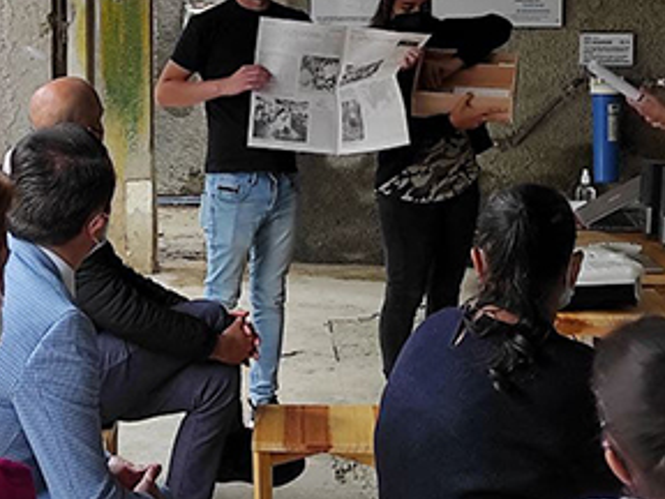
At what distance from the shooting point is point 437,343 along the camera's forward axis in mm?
2149

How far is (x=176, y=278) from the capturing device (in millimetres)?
7684

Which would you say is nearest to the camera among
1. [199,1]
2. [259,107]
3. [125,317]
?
[125,317]

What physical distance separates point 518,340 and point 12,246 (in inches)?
36.2

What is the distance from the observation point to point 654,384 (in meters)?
1.53

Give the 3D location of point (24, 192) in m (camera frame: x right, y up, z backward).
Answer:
(-0.55, 0.10, -2.41)

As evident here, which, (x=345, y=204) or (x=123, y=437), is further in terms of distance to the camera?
(x=345, y=204)

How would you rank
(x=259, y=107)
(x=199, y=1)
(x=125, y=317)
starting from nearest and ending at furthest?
(x=125, y=317) → (x=259, y=107) → (x=199, y=1)

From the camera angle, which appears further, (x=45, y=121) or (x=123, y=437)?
(x=123, y=437)

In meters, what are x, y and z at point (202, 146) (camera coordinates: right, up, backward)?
(-1.08, 0.85, -11.21)

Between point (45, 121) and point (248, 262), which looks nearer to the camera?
point (45, 121)

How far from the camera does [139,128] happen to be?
767 cm

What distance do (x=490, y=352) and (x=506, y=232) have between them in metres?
0.30

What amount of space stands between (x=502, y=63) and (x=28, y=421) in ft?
8.38

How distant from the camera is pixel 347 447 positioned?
10.1 feet

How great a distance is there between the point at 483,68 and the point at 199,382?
1.61 meters

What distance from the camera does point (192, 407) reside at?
10.7 feet

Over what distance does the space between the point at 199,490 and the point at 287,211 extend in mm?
1247

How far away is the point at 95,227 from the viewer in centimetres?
246

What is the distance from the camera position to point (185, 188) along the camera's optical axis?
37.2ft

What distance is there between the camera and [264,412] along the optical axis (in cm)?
330

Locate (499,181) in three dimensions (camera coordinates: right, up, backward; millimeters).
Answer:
(960, 394, -7885)

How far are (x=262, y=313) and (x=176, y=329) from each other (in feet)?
4.01
